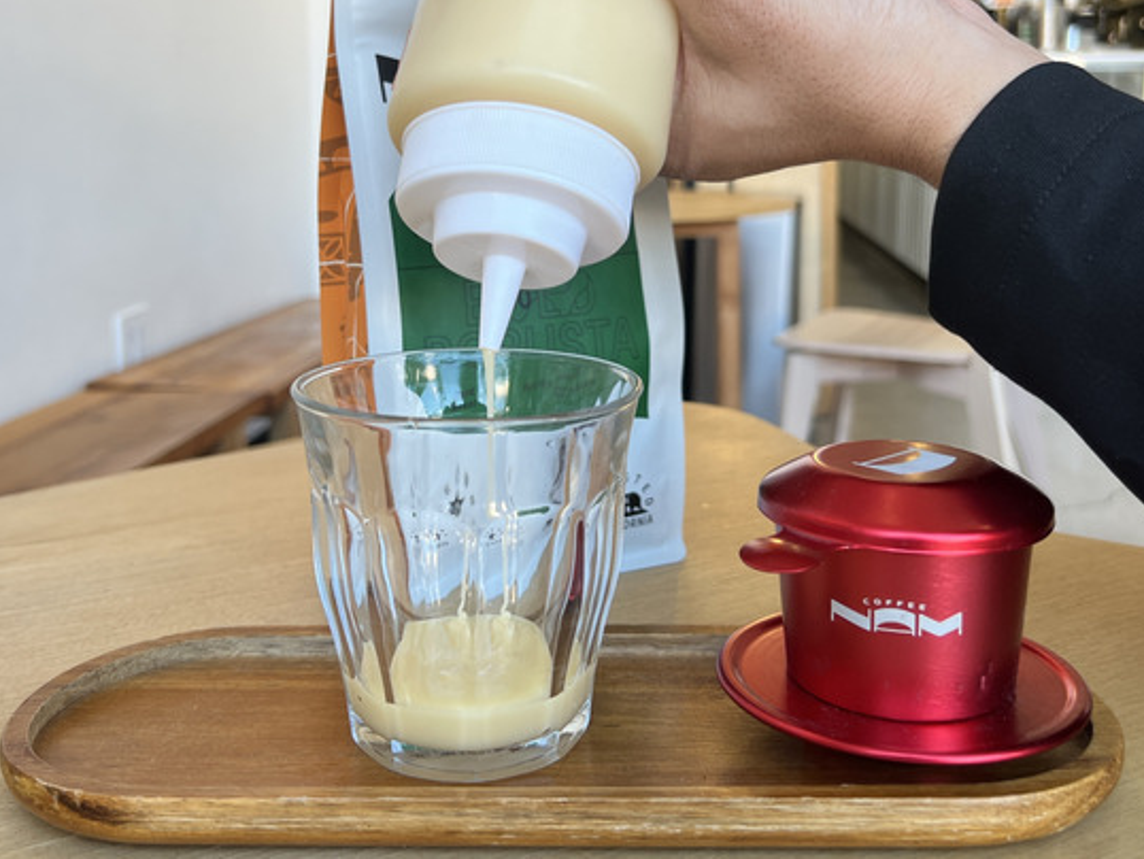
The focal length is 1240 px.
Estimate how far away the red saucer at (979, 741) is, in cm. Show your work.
Edge pixels: (718, 673), (1092, 713)
Physical size ≈ 11.7 cm
Size in the image = √((1092 - 718)² + (713 - 673)²) = 376 px
Distance from the camera = focal length × physical size / size in the image = 1240 × 11.7 / 376 = 38.6 cm
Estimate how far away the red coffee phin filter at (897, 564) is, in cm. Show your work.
Edge pixels: (739, 556), (1032, 556)
Physical size ≈ 9.0 cm
Size in the image = 1032 - 739 = 293 px
Distance from the camera = focal length × physical size / size in the image = 1240 × 9.0 / 293 = 38.1 cm
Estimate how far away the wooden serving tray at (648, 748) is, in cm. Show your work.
Edge pixels: (5, 734), (1123, 748)
Physical size ≈ 32.7 cm
Size in the image = √((1123 - 5)² + (748 - 734)²) = 1118 px
Distance from the camera = focal length × physical size / size in the image = 1240 × 32.7 / 1118 = 36.3 cm
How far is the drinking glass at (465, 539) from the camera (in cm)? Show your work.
Edge pixels: (465, 350), (465, 781)
Physical size ≈ 13.6 cm
Size in the image = 781 - 350 = 431 px
Distance from the camera = focal length × physical size / size in the image = 1240 × 13.6 / 431 = 39.1 cm
